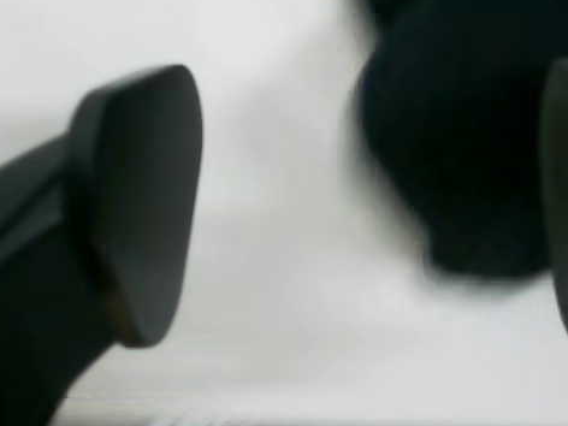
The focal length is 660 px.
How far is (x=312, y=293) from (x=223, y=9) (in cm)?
9.9

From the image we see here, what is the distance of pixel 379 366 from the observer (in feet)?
0.729

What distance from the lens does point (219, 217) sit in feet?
0.793

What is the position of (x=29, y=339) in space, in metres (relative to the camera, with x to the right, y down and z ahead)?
(-0.028, 0.014, 0.081)

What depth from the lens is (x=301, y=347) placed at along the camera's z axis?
23.9cm

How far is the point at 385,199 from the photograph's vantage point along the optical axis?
19.5 centimetres

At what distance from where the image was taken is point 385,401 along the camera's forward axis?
0.738 feet

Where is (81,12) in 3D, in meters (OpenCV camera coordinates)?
(-0.075, -0.076, 0.255)

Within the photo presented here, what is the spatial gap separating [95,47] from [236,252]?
0.094 metres

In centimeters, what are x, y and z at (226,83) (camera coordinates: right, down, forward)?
(-1.8, -4.4, 22.1)

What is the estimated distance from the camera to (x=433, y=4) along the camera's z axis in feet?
0.512

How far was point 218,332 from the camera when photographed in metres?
0.262

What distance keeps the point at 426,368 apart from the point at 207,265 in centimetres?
9.0

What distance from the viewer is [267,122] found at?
0.216 meters

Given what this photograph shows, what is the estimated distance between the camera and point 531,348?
0.186 meters
